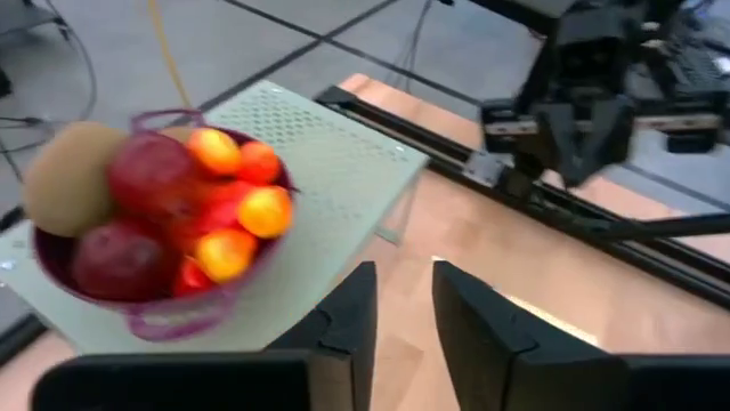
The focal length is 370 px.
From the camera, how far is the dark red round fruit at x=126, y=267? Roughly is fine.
0.18 m.

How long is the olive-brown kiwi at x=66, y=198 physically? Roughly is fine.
0.07 m.

